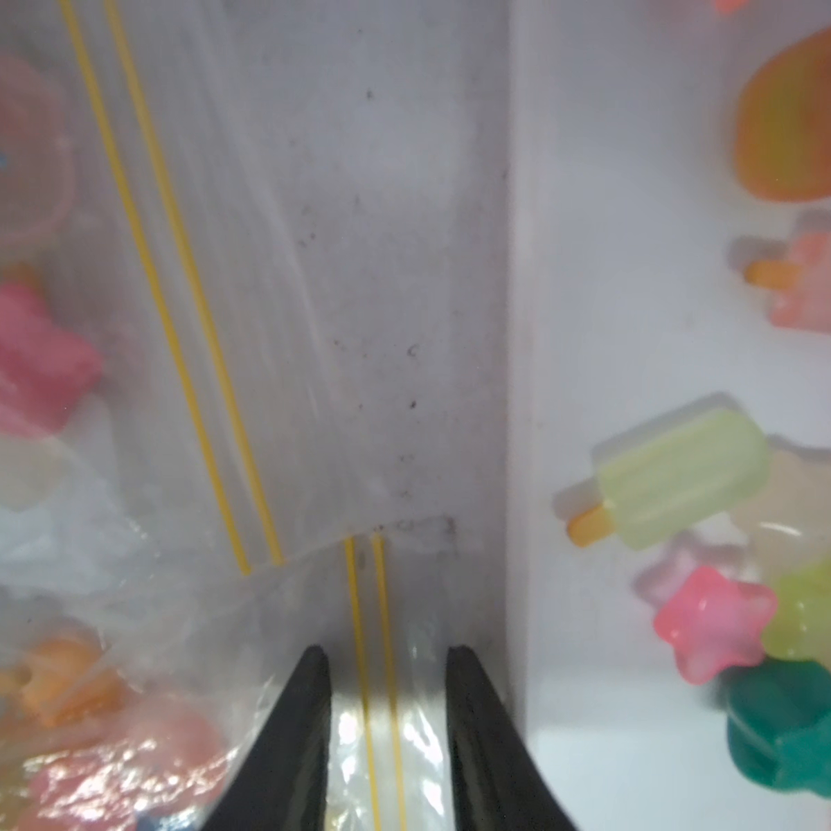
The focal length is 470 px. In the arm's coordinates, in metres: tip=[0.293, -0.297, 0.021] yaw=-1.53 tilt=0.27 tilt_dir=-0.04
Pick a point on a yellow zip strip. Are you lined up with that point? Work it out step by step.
Yellow zip strip: at (177, 347)
Spot straight below the gripper: (396, 669)
Gap right in the image ≈ -0.035 m
Gap up in the image ≈ 0.062 m
Image right, in the arm's axes = (cos(yaw), sin(yaw)) = (cos(-1.53), sin(-1.53)) = (0.041, -0.999)
Image up, in the arm's axes = (-sin(yaw), cos(yaw)) = (0.999, 0.041)
Move = gap right * image right + gap up * image up = -0.035 * (0.041, -0.999) + 0.062 * (0.999, 0.041) = (0.061, 0.038) m
New position = tip + move = (0.293, -0.297) + (0.061, 0.038) = (0.354, -0.259) m
Length of the move = sqrt(0.061^2 + 0.038^2) = 0.072 m
Lined up (within 0.02 m)? 0.072 >= 0.02, so no
